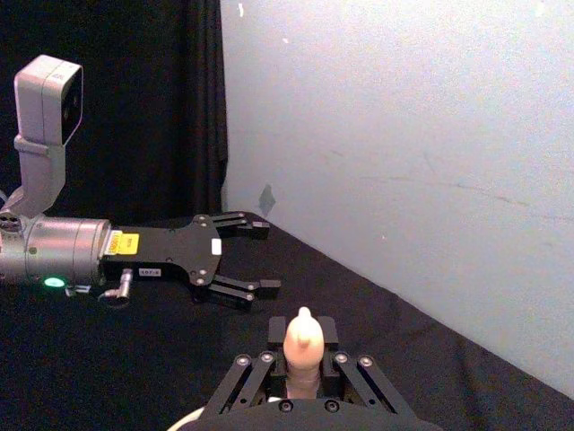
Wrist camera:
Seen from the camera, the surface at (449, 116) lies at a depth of 41.8 cm.
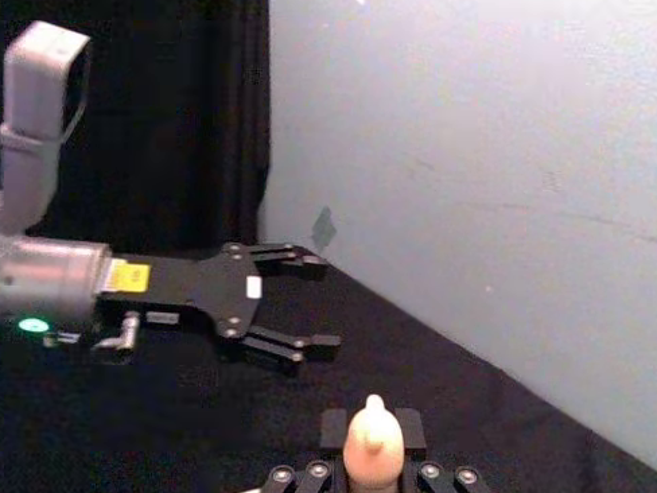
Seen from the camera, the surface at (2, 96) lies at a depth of 80.1 cm.
